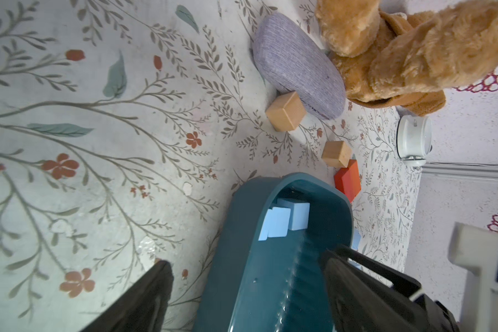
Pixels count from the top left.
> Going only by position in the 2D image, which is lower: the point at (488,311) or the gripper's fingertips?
the point at (488,311)
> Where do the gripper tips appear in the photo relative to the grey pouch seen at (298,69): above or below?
below
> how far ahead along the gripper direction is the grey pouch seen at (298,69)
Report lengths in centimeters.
15.1
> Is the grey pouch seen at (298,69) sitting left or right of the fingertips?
right
